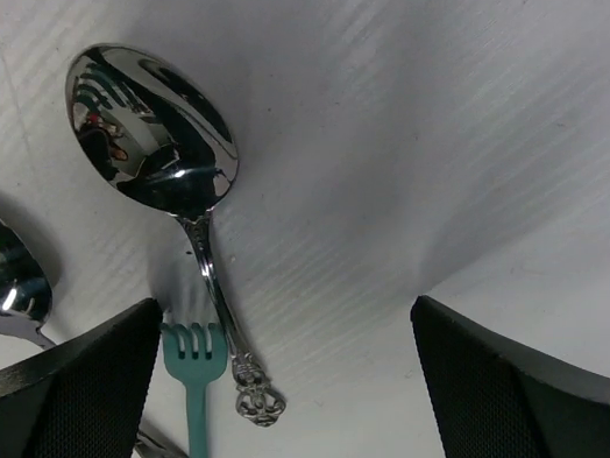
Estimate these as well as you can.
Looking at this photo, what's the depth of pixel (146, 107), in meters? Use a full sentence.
The camera sees pixel (146, 107) at a depth of 0.092 meters.
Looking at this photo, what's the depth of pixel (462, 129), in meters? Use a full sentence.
The camera sees pixel (462, 129) at a depth of 0.119 meters.
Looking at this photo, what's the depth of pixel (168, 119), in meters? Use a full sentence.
The camera sees pixel (168, 119) at a depth of 0.094 meters.
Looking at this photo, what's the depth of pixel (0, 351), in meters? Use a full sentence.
The camera sees pixel (0, 351) at a depth of 0.158 meters.
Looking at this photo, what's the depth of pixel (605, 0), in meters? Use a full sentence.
The camera sees pixel (605, 0) at a depth of 0.102 meters.
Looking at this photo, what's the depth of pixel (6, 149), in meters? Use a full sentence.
The camera sees pixel (6, 149) at a depth of 0.113 meters.
